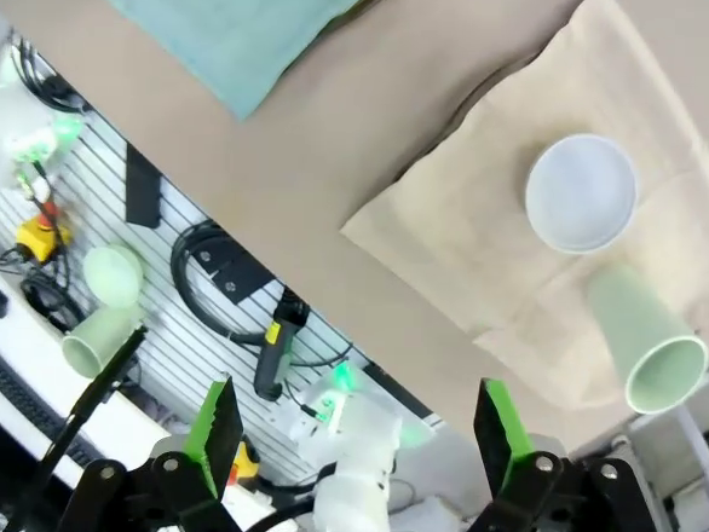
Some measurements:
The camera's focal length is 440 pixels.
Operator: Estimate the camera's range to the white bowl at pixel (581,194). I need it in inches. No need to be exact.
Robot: 15 inches
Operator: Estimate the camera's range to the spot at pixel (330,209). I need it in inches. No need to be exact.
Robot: 18 inches
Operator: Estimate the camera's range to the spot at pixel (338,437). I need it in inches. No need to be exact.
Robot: 26 inches
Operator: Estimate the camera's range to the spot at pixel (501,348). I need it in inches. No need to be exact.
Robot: 20 inches
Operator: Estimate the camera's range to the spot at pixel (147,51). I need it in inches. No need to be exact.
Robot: 15 inches
